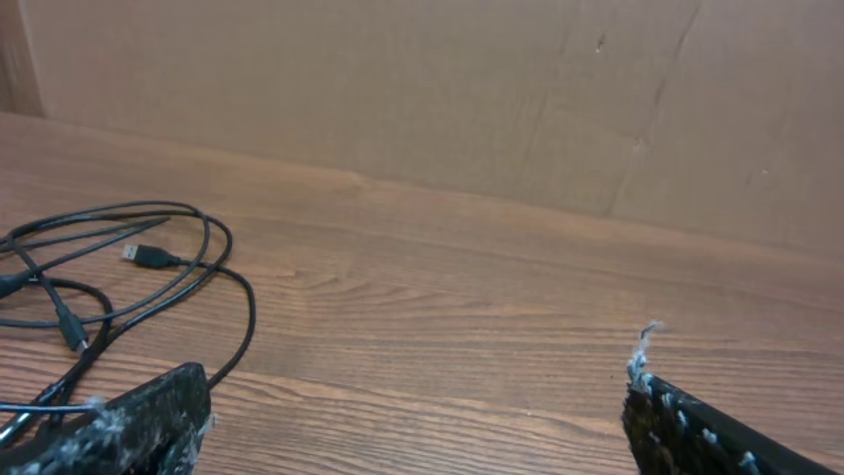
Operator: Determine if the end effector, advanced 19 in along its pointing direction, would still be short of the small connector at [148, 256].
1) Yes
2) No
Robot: 2
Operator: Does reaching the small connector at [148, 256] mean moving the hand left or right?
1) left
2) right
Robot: 1
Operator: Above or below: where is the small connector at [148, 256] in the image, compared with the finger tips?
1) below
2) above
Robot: 2
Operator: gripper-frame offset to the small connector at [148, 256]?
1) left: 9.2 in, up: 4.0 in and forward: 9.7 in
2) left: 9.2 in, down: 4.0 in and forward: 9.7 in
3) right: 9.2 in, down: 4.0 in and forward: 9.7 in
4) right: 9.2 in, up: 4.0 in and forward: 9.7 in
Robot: 2
